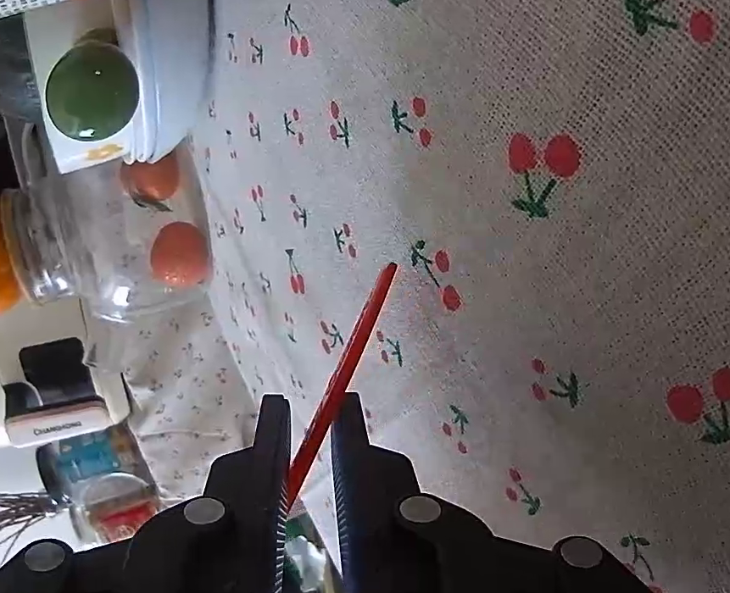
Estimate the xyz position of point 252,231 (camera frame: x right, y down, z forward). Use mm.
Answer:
(-44, -26, 202)

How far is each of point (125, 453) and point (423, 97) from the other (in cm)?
67.7

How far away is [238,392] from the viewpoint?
58.0 cm

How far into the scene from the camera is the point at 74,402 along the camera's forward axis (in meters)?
0.508

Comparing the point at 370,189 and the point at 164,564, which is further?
the point at 370,189

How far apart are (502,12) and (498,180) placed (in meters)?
0.026

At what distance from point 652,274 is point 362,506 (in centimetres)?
5.8

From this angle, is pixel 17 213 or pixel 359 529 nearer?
pixel 359 529

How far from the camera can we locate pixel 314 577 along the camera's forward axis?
2.847ft

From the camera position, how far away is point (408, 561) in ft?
0.239

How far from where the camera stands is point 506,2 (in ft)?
0.202

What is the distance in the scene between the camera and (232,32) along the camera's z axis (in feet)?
0.510

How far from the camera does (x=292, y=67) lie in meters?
0.126

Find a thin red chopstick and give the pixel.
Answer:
[353, 349]

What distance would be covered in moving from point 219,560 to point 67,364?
52.5 centimetres

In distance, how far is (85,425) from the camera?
0.519 meters

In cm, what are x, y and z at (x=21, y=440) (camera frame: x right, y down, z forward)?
(-41.0, 18.0, 51.6)

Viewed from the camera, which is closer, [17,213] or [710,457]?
[710,457]
